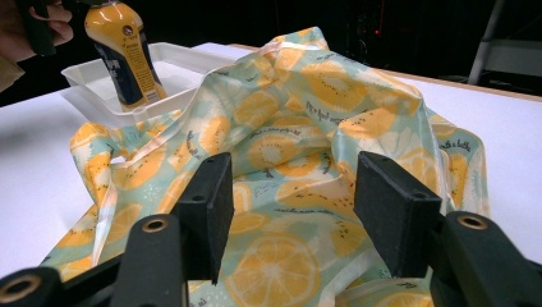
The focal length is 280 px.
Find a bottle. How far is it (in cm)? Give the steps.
Position in the image: (123, 58)
Endpoints: (103, 61), (147, 46)
Apparent size = sqrt((147 - 103)^2 + (61 - 46)^2) = 46 px
Physical size: about 5.3 cm
Distance from the camera = focal length * physical size / apparent size = 280 * 5.3 / 46 = 32.3 cm
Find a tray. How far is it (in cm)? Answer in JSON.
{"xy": [174, 58], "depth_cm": 58.2}
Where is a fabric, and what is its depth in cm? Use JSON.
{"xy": [288, 122], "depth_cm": 25.7}
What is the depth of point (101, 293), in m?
0.063
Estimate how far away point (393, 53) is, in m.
1.806
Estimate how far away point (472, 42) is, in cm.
154.7
